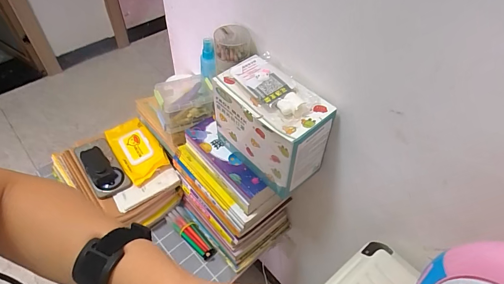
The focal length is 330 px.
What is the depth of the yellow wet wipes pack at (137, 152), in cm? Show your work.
Endpoints: (116, 125), (151, 177)
Physical size ≈ 15.8 cm
Size in the image = √((151 − 116)² + (177 − 125)²) = 63 px
Depth = focal length × physical size ÷ size in the image = 330 × 15.8 ÷ 63 = 82.8 cm
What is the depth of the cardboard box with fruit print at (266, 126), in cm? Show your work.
Endpoints: (216, 75), (318, 170)
Physical size ≈ 24.3 cm
Size in the image = √((318 − 216)² + (170 − 75)²) = 139 px
Depth = focal length × physical size ÷ size in the image = 330 × 24.3 ÷ 139 = 57.7 cm
